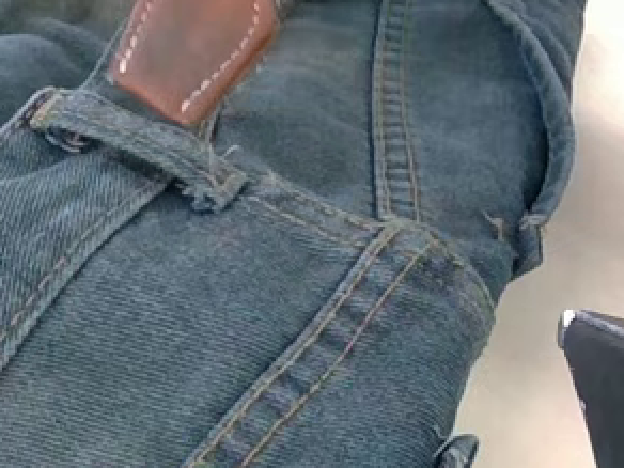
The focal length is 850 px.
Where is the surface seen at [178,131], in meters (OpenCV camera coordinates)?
(-0.033, -0.025, 0.203)

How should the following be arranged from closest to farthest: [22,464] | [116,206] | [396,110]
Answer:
1. [22,464]
2. [116,206]
3. [396,110]

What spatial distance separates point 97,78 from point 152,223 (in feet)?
0.164

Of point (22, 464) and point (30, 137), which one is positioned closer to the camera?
point (22, 464)

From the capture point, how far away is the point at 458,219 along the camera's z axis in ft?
0.723

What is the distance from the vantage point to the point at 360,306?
182 millimetres

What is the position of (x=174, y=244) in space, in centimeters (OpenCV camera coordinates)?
(-3.1, 0.2, 18.6)

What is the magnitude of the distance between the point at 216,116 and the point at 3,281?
7.7cm

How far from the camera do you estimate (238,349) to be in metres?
0.169

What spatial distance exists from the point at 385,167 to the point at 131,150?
0.072 m

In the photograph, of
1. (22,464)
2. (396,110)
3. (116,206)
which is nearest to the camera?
(22,464)

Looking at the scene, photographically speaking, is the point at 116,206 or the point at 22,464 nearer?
the point at 22,464

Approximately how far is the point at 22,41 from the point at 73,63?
0.018m

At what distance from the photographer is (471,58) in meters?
0.307

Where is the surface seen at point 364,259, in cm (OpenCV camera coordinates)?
(1.1, 0.6, 19.1)

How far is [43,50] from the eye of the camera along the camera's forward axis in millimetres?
260

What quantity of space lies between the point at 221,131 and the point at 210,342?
0.236ft

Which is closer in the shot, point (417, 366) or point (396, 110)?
point (417, 366)

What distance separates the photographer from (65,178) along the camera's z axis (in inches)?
7.60

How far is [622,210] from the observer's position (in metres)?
0.287

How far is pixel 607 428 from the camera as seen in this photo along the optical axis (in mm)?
95

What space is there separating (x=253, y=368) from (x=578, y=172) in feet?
0.567

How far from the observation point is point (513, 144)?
0.859 ft
